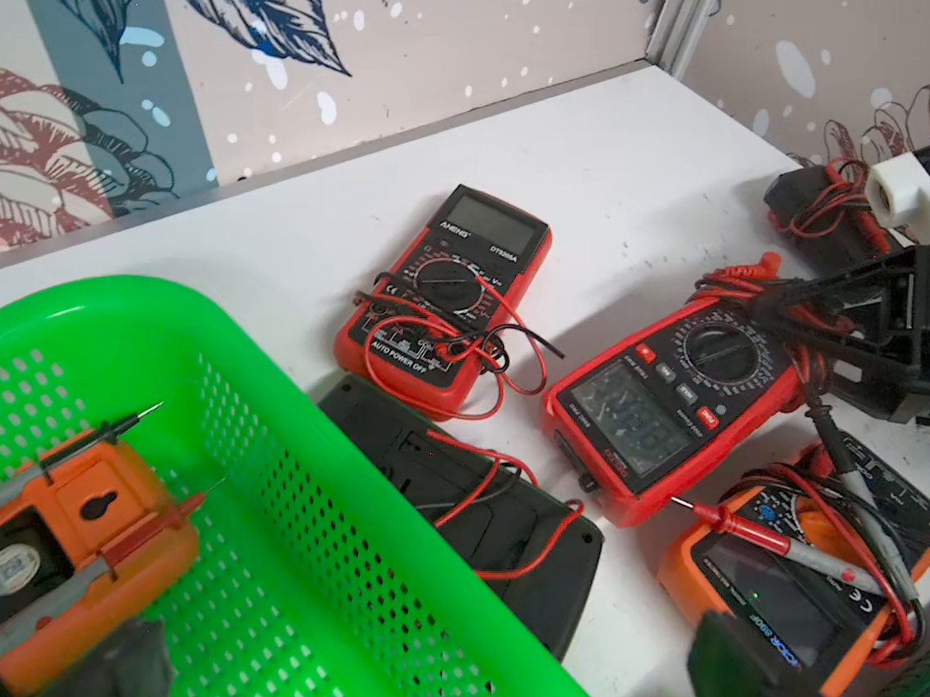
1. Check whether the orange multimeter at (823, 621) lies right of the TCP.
yes
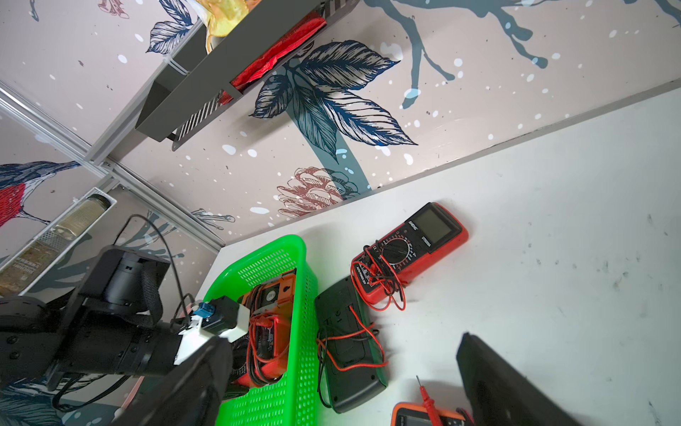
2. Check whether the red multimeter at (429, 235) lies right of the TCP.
yes
